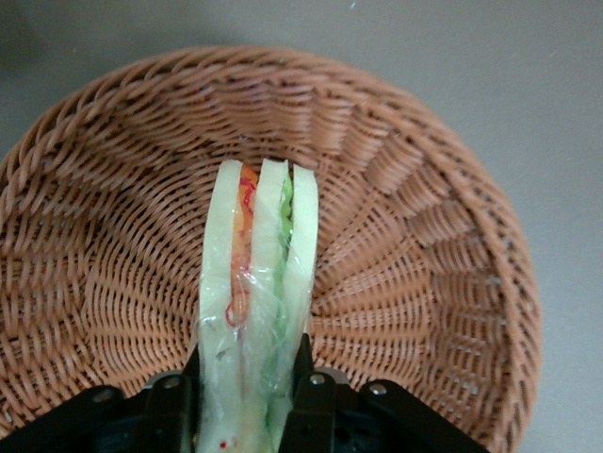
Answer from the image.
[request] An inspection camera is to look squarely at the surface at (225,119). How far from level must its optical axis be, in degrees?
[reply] 31 degrees
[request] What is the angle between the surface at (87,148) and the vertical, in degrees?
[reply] 33 degrees
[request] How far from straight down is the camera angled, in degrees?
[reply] 9 degrees
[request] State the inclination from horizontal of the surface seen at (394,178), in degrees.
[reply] 57 degrees
